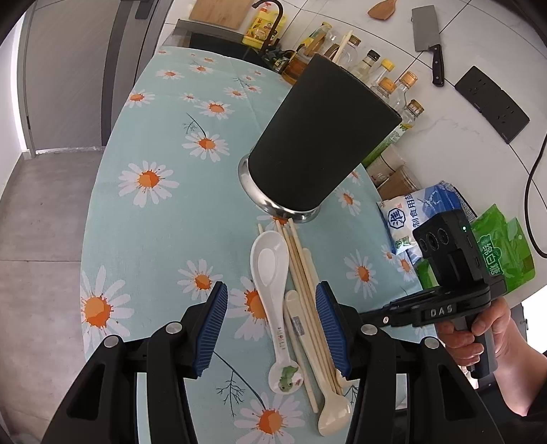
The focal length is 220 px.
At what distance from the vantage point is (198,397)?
113 millimetres

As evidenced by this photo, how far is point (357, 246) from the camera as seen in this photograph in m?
0.293

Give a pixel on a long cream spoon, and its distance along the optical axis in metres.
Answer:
(335, 415), 0.132 metres

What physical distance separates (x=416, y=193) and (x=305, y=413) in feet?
1.280

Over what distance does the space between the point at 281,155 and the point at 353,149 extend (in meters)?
0.070

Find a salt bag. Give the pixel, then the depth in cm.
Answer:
(411, 215), 34.6 cm

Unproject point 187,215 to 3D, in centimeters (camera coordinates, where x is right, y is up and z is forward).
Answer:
(-8.0, 0.6, 19.4)

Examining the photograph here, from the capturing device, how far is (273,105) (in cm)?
43.6

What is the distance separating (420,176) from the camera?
39.7 centimetres

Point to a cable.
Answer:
(526, 195)

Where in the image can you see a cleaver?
[427, 33]

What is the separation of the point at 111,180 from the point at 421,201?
46.2cm

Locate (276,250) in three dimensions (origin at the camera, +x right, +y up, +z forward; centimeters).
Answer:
(0.3, -2.7, 20.7)

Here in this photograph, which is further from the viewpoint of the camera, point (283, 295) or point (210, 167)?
point (210, 167)

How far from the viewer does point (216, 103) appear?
335mm

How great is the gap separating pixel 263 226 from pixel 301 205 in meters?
0.051

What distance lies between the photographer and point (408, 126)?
38.0 cm

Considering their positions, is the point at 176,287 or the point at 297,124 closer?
the point at 176,287

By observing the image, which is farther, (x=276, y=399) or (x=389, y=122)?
(x=389, y=122)

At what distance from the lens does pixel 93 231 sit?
0.139 metres

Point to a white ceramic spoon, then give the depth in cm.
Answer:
(272, 276), 19.6 cm

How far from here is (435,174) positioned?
1.205ft

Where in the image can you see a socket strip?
[492, 101]
